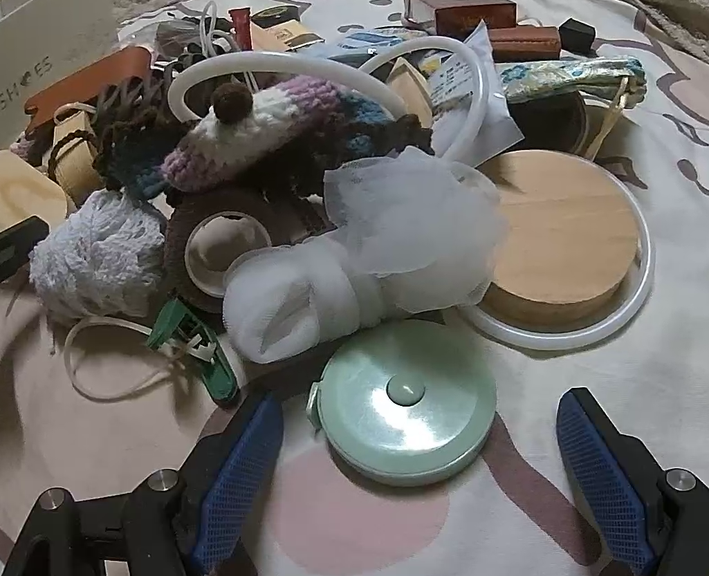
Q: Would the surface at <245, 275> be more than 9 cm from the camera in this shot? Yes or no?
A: Yes
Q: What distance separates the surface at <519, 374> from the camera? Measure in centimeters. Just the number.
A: 11.8
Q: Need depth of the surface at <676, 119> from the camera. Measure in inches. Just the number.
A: 7.7
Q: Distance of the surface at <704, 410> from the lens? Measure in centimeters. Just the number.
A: 9.6
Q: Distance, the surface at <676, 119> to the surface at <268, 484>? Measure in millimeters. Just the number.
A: 288
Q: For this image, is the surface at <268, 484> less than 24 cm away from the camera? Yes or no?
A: Yes
